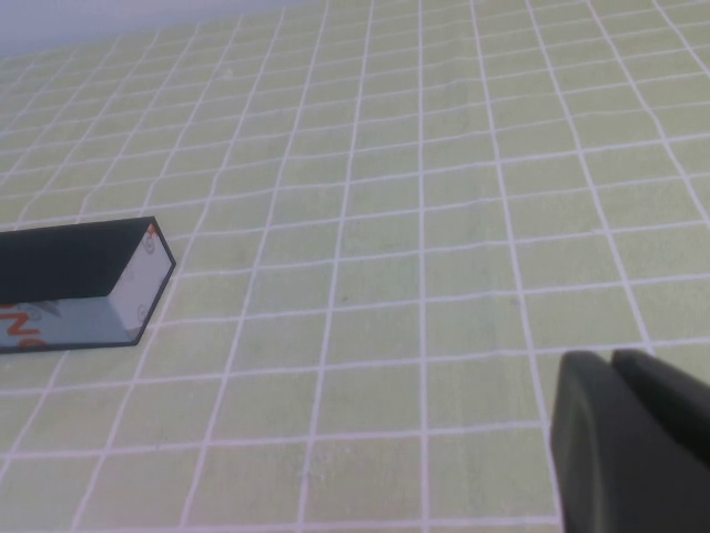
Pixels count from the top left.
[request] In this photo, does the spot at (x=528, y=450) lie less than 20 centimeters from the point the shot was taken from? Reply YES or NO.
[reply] NO
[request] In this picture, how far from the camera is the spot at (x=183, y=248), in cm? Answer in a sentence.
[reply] The depth of the spot at (x=183, y=248) is 41.1 centimeters.
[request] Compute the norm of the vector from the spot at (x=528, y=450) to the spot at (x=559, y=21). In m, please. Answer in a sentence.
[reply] The actual distance between the spot at (x=528, y=450) and the spot at (x=559, y=21) is close to 0.404 meters.
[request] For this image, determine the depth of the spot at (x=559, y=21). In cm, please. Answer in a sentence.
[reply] The camera is separated from the spot at (x=559, y=21) by 54.3 centimeters.
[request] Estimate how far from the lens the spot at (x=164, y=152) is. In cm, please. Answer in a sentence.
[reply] The spot at (x=164, y=152) is at a depth of 51.2 centimeters.
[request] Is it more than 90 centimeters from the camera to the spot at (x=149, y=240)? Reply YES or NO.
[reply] NO
